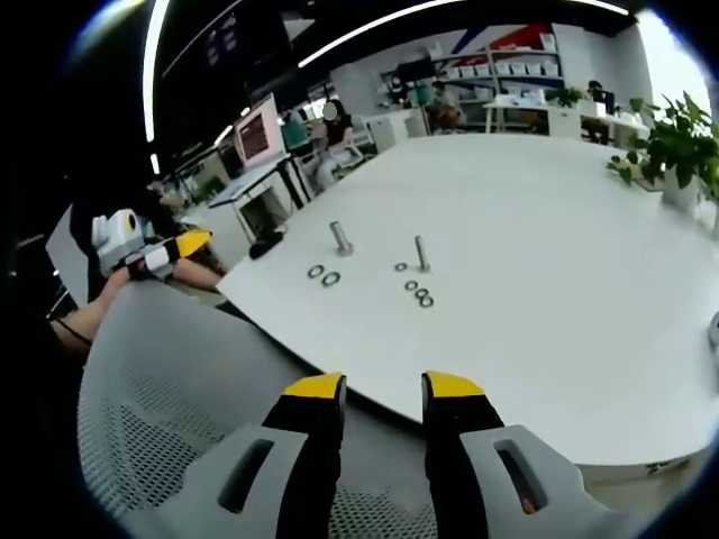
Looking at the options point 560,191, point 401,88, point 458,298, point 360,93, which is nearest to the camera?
point 458,298

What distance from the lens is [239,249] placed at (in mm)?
2223

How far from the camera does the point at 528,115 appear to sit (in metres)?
2.619

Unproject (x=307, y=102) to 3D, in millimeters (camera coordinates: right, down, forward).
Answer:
(-1373, -3580, 3999)

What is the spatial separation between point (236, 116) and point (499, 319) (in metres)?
5.768

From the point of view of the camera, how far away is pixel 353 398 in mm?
240

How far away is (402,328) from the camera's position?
0.953 ft

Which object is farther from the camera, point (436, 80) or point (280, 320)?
point (436, 80)

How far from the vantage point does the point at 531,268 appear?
0.286 m

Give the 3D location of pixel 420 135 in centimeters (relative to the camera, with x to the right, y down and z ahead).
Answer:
(83.7, -230.7, 351.9)

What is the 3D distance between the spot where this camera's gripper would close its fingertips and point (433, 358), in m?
0.139

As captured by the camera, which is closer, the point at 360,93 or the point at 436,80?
the point at 436,80

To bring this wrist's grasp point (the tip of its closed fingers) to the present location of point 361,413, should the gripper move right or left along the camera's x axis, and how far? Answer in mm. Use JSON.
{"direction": "left", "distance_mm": 23}

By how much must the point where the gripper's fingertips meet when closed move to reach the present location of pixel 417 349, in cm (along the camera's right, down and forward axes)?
(4.2, 3.7, 13.4)

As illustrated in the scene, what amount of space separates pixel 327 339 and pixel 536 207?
1.515ft

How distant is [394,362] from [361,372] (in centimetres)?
4.2

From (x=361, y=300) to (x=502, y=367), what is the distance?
0.718ft

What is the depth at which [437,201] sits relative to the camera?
512 mm

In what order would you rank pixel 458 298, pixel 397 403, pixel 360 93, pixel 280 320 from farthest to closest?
pixel 360 93 → pixel 280 320 → pixel 458 298 → pixel 397 403

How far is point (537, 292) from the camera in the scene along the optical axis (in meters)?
0.256

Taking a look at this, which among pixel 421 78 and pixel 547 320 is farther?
pixel 421 78

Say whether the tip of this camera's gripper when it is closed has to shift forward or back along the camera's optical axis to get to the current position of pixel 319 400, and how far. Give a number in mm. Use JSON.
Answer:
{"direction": "back", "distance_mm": 46}

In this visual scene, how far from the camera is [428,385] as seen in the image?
90mm

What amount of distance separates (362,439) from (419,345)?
0.127 metres

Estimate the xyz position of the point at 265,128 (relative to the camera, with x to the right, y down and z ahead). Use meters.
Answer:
(-0.400, -0.536, 0.713)

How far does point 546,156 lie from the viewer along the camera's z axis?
57.1cm

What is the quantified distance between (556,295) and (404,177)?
569 millimetres
